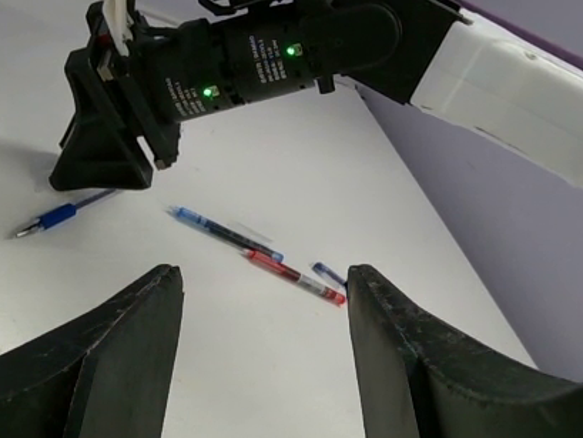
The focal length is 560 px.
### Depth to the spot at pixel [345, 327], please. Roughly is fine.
54 cm.

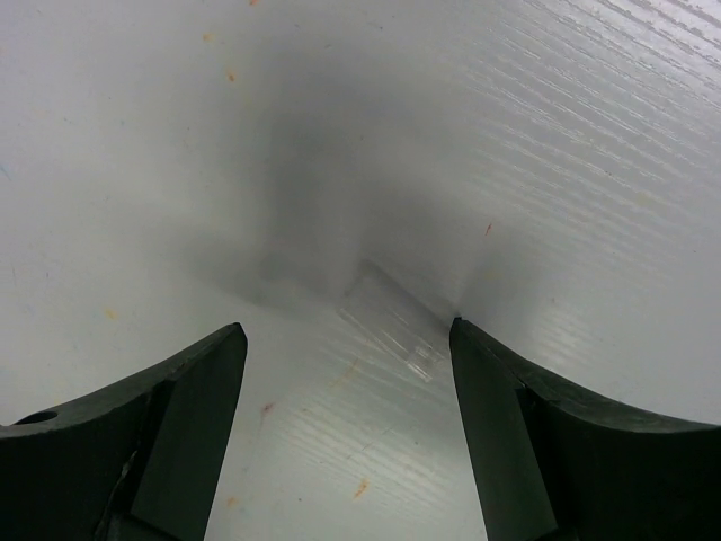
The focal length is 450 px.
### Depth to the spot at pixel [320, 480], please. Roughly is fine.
19 cm.

